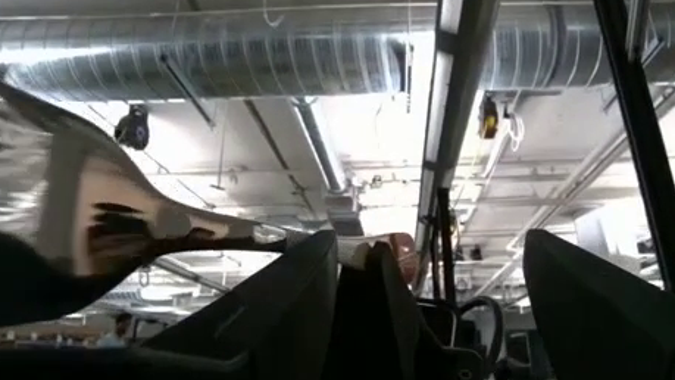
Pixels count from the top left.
Pixel (674,259) lies at roughly 2 feet from the camera.
Pixel (669,46) lies at roughly 7 feet from the camera.
Pixel (290,206) lies at roughly 17 feet from the camera.
